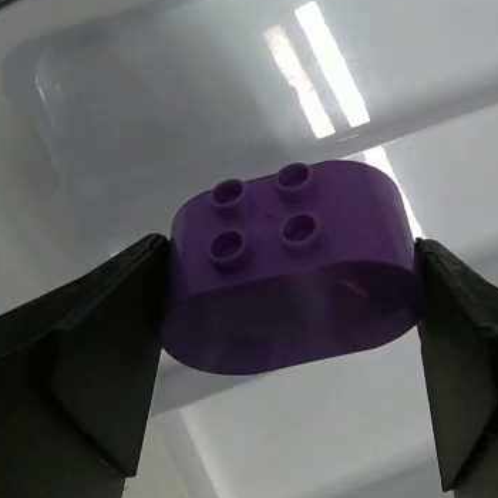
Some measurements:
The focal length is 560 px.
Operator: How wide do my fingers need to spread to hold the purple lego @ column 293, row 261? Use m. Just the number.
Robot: 0.055
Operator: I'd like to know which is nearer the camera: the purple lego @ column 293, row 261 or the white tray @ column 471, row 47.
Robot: purple lego
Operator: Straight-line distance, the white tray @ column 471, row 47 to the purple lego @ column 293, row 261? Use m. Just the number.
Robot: 0.185
